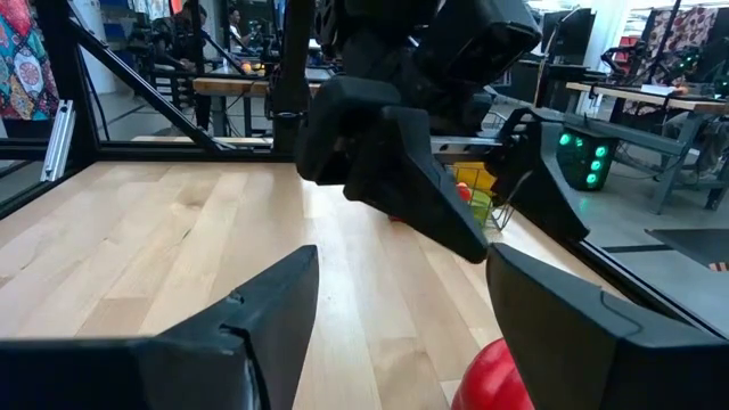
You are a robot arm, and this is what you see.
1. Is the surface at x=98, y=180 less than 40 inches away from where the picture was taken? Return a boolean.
True
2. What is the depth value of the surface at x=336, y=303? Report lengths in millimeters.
355 millimeters.
